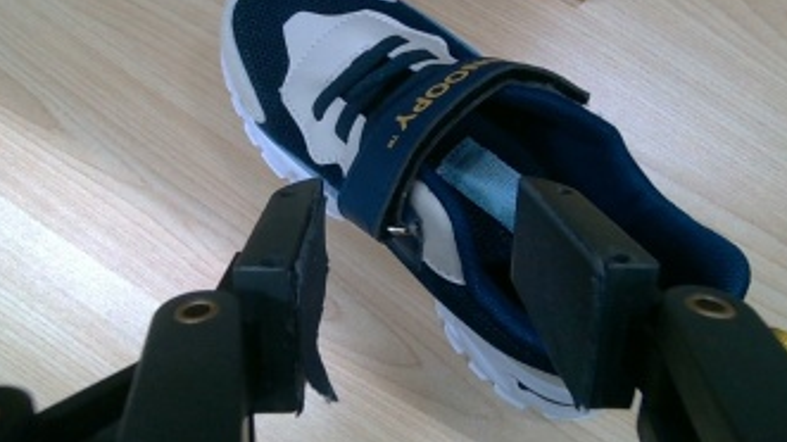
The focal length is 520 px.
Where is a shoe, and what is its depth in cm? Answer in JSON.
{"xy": [324, 91], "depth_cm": 18.1}
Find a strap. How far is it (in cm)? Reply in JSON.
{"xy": [438, 98], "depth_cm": 14.2}
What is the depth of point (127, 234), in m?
0.229
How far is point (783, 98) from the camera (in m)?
0.242
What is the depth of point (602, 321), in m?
0.072
